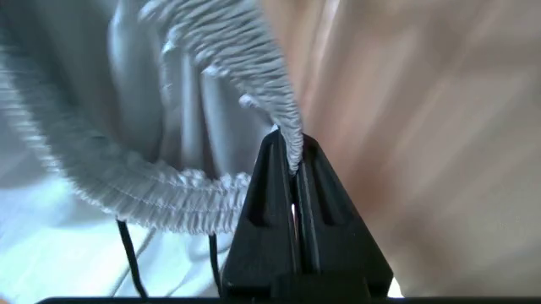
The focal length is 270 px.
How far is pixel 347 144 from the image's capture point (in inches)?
26.64

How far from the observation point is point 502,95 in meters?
0.439

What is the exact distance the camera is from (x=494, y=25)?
390 mm

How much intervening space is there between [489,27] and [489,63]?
0.187 ft

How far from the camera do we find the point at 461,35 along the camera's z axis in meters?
0.418

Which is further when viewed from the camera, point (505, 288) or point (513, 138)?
point (505, 288)

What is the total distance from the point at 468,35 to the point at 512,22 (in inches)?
1.96

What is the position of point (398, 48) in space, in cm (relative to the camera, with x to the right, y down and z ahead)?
(22.6, -18.2, 47.5)

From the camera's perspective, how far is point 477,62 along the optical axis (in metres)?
0.429

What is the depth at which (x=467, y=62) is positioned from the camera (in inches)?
17.19

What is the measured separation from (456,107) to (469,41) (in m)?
0.118

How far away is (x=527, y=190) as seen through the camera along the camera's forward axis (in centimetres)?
50.4

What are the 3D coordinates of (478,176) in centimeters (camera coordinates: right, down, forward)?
(42.0, 4.6, 54.3)

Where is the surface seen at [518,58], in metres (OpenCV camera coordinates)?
(0.368, -0.139, 0.399)

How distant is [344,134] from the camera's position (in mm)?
664

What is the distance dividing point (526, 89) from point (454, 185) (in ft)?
0.783

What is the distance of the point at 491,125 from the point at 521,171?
107 millimetres

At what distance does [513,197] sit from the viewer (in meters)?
0.527

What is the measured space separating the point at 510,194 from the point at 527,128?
151mm

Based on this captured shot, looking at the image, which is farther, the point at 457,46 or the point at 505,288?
the point at 505,288
